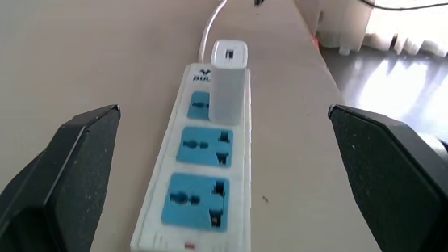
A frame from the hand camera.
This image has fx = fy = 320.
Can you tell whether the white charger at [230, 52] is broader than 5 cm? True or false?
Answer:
false
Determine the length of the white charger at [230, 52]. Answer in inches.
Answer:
roughly 2.3 in
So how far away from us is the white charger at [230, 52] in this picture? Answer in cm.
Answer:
roughly 21.4 cm
